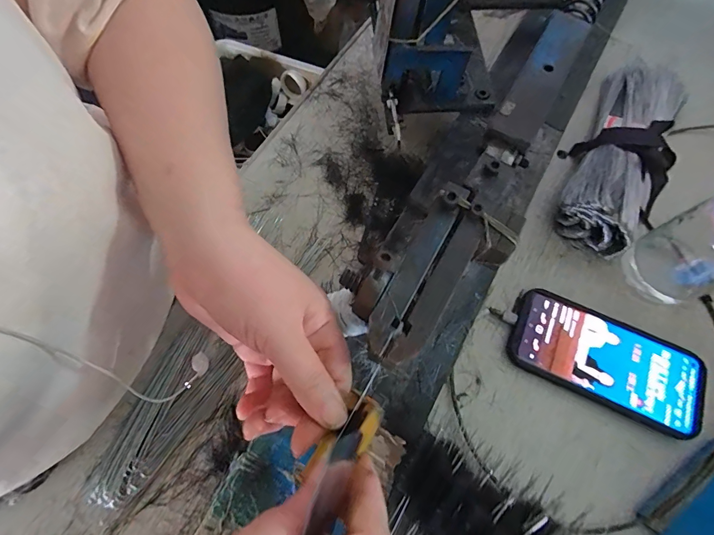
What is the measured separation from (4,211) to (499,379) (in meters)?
0.349

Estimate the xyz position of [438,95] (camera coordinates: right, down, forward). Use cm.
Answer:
(8.0, -17.0, 36.5)

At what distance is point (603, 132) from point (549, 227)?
0.119 metres

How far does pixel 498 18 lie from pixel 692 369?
48.3 cm

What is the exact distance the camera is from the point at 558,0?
407 mm

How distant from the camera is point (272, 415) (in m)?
0.188

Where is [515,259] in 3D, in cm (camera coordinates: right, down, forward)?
(16.3, -0.9, 38.0)

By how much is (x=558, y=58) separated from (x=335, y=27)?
3.951 feet

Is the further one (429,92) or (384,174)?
(384,174)

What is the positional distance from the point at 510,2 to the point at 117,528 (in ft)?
2.033

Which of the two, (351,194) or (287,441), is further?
(351,194)

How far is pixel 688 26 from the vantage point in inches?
19.42

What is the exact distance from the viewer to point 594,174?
0.365m

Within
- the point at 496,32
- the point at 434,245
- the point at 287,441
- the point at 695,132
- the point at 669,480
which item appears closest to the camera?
the point at 434,245

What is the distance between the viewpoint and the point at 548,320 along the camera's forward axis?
34.5cm

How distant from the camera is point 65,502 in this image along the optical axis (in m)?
0.295

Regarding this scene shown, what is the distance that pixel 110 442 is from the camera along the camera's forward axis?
0.308 meters

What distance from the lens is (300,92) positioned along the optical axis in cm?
80.1

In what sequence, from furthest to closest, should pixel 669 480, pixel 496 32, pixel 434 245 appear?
pixel 496 32, pixel 669 480, pixel 434 245

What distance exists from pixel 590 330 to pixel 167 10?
0.415 m

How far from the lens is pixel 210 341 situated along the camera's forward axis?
342 mm

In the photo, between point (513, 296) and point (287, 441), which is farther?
point (513, 296)

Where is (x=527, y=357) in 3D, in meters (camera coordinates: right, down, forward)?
(0.154, 0.082, 0.334)
